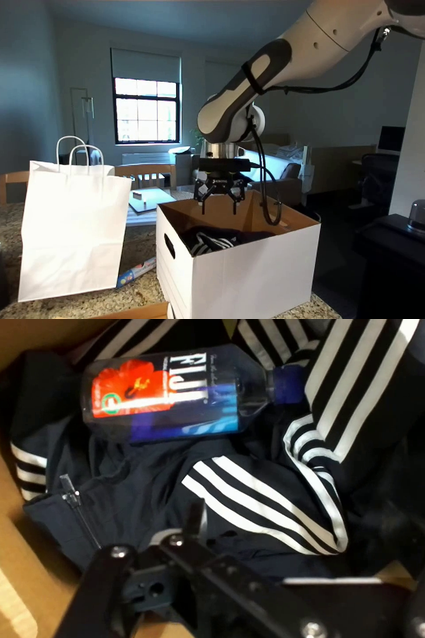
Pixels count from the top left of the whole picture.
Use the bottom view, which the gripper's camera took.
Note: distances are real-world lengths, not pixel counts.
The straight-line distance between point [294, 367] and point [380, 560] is 18 cm.
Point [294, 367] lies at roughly 26 cm from the camera.
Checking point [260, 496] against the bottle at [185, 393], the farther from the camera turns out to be point [260, 496].
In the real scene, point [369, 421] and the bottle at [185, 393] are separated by 14 cm, point to point.
